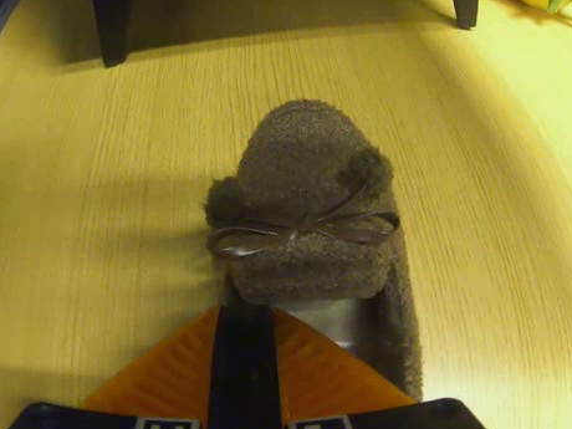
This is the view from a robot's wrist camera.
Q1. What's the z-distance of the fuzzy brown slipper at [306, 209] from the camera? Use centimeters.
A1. 15.1 centimetres

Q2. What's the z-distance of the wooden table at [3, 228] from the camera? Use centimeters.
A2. 22.9 centimetres

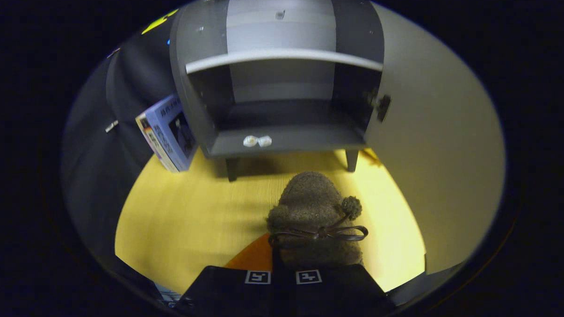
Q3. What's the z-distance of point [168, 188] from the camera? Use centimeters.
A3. 36.8 centimetres

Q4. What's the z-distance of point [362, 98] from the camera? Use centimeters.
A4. 29.7 centimetres

